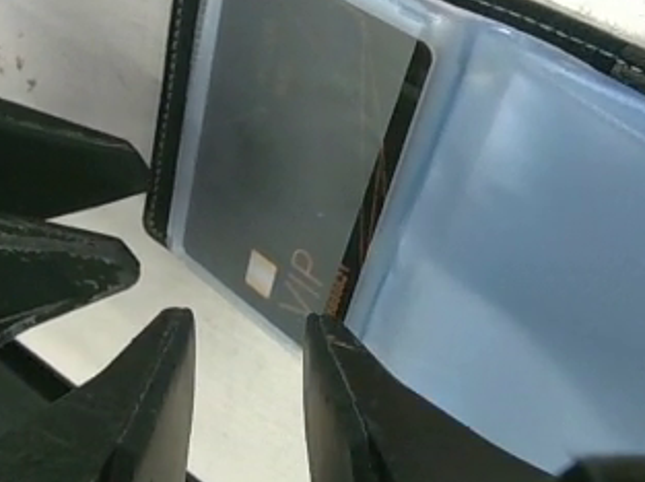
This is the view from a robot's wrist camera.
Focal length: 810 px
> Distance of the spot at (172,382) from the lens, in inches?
4.2in
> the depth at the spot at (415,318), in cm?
18.1cm
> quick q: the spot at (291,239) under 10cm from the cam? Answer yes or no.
no
